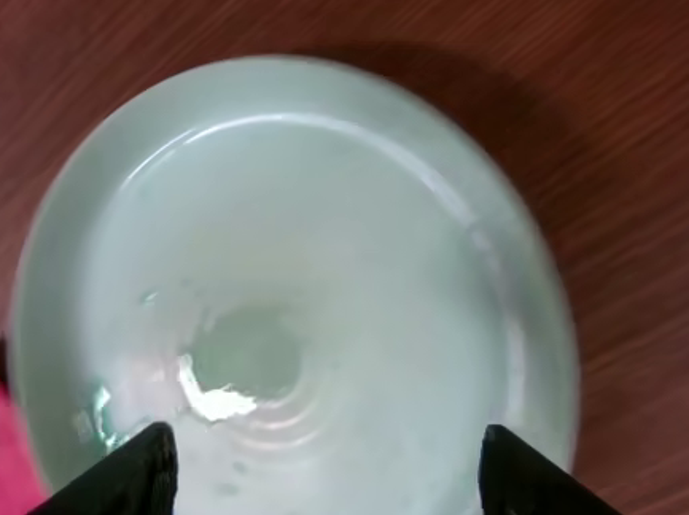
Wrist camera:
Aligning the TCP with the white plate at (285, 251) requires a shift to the left.
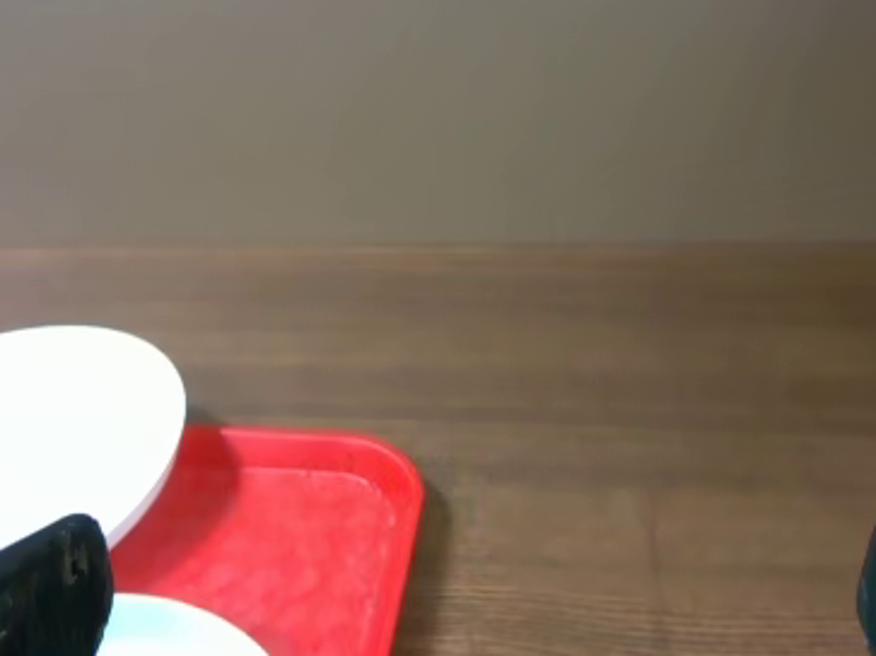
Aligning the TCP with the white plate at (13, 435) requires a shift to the left.
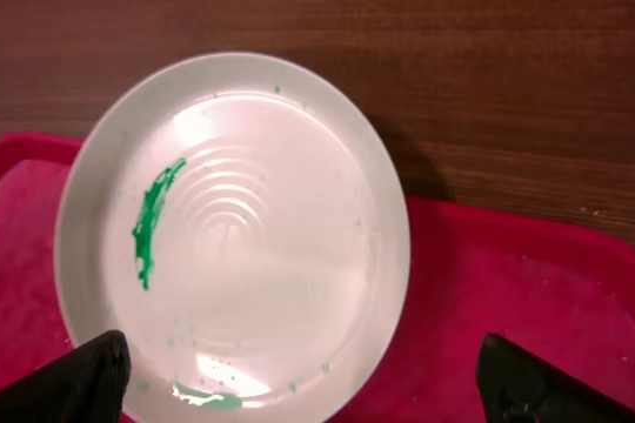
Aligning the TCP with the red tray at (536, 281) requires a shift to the right.
